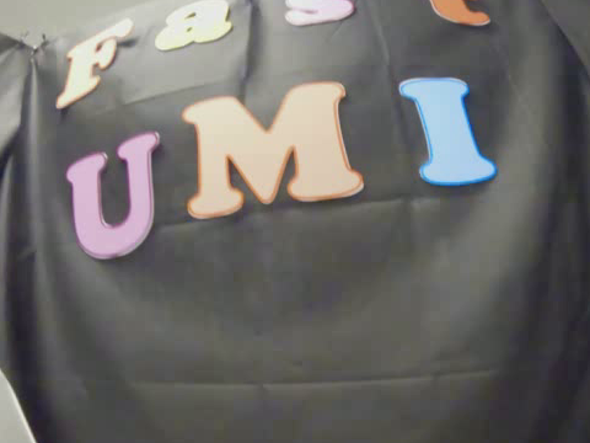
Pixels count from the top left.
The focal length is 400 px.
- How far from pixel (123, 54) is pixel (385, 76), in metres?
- 0.771 metres.
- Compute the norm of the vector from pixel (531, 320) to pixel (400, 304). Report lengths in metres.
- 0.259 metres.
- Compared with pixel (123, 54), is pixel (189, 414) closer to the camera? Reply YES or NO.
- YES.
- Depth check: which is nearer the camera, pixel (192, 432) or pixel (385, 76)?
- Pixel (192, 432).
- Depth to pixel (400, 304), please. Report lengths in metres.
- 0.673 metres.
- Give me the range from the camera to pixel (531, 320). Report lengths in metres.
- 0.618 metres.
